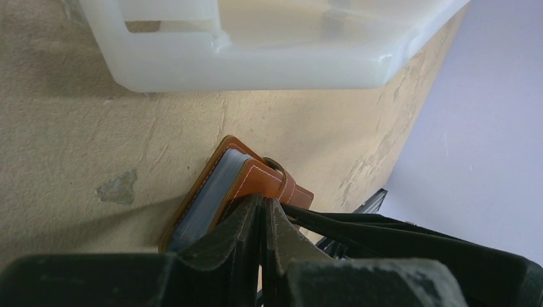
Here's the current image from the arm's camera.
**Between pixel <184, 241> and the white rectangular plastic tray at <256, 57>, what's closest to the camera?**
the white rectangular plastic tray at <256, 57>

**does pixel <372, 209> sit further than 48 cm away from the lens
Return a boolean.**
true

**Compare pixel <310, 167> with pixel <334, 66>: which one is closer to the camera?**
pixel <334, 66>

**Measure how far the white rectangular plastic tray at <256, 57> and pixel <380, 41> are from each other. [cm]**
3.2 cm

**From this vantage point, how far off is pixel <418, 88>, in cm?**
56.4 cm

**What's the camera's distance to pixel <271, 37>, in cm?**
6.6 cm

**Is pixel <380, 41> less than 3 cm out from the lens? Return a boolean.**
false

